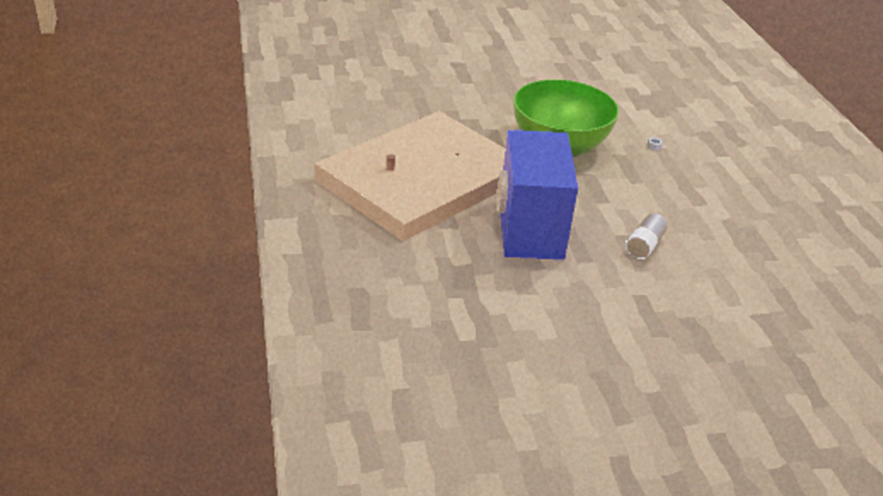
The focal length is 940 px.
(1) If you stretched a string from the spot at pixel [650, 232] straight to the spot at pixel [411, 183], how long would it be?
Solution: 25.1 centimetres.
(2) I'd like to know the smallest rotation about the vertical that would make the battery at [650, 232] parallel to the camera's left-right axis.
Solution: 59°.
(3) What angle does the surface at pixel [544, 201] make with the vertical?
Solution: 0°.
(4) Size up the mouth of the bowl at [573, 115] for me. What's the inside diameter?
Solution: 11.7 centimetres.
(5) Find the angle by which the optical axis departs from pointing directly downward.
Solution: 53°.
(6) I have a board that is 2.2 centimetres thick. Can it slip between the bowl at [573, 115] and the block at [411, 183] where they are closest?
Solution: Yes.
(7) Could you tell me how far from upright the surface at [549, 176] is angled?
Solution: 90°.
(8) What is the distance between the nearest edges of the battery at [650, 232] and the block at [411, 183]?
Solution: 14.5 centimetres.
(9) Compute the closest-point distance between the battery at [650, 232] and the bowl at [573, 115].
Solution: 12.3 centimetres.
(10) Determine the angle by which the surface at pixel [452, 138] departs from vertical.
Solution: 90°.
